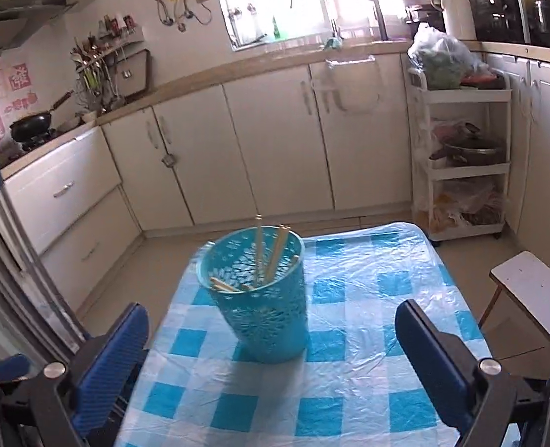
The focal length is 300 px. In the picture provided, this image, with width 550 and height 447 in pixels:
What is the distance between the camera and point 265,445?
0.937 feet

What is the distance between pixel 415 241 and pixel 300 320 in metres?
0.297

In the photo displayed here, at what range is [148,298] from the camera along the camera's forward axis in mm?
1253

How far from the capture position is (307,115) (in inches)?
46.16

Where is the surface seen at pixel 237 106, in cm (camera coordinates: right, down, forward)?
(-15.6, -48.9, 120.5)

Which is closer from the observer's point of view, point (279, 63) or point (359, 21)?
point (279, 63)

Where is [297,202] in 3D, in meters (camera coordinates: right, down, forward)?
(0.104, -0.096, 1.409)

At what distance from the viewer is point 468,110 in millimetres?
970

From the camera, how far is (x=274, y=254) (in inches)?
15.42

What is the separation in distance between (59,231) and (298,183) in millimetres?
1089

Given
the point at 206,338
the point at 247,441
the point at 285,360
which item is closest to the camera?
the point at 247,441

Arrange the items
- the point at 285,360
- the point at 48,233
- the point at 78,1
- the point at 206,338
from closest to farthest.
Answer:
1. the point at 285,360
2. the point at 206,338
3. the point at 48,233
4. the point at 78,1

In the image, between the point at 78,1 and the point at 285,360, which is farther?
the point at 78,1

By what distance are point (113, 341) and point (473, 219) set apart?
4.135 ft

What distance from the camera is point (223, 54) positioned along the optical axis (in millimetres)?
1555

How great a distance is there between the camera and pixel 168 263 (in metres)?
1.459

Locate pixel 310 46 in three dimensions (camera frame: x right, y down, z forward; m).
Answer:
(0.199, -0.972, 1.462)

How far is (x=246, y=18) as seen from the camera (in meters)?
1.466

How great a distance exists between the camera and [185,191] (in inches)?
58.06

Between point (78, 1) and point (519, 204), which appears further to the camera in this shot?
point (78, 1)

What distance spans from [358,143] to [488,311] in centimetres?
82.7

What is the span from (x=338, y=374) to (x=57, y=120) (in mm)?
2123

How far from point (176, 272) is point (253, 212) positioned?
46.9 centimetres
